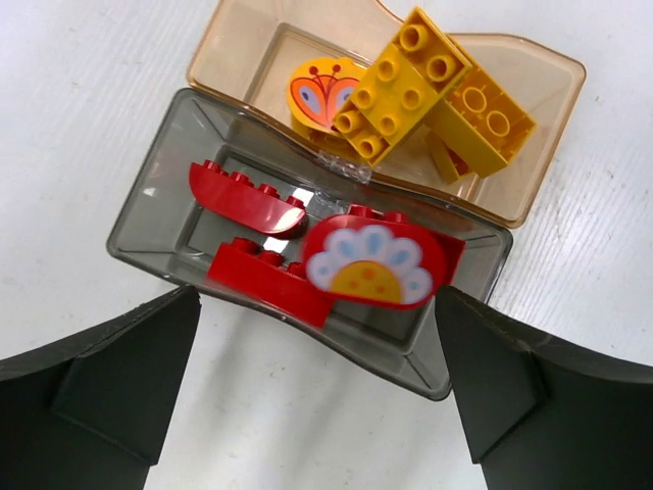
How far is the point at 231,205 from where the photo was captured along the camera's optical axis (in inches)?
7.75

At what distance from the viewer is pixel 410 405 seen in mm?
230

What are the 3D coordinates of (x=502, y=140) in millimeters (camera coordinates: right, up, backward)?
(82, 52, -188)

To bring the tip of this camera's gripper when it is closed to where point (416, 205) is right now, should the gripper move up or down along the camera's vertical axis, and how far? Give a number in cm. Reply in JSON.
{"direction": "up", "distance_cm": 3.8}

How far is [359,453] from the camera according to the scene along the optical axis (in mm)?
228

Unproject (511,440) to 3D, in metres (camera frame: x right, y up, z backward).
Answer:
(0.041, -0.043, -0.089)

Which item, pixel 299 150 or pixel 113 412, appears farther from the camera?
pixel 299 150

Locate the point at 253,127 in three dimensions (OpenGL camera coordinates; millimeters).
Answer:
(-34, 55, -176)

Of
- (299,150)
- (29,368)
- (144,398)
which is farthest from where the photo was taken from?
(299,150)

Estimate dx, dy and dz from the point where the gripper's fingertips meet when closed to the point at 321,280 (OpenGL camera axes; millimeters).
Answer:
(2, 3, -30)

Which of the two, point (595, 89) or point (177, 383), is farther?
point (595, 89)

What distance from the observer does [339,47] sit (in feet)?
0.766

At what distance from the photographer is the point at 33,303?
0.227 metres

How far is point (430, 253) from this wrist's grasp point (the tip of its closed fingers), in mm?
59

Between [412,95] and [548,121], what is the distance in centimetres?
11.3

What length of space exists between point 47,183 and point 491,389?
0.252 metres

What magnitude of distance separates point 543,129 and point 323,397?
201 mm

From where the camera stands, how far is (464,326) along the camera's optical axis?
0.386 ft

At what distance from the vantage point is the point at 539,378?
7.6 centimetres

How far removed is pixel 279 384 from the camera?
228 mm

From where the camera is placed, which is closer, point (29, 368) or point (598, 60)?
point (29, 368)

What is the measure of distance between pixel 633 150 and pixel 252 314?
24.5 cm

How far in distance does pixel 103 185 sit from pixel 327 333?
6.11 inches

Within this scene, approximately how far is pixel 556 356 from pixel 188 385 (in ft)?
0.664

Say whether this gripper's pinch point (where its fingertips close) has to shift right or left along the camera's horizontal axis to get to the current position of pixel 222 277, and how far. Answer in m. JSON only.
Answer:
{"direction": "left", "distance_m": 0.046}

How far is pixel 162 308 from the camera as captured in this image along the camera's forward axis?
122mm

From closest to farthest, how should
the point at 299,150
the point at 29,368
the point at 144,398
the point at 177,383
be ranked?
1. the point at 29,368
2. the point at 144,398
3. the point at 177,383
4. the point at 299,150
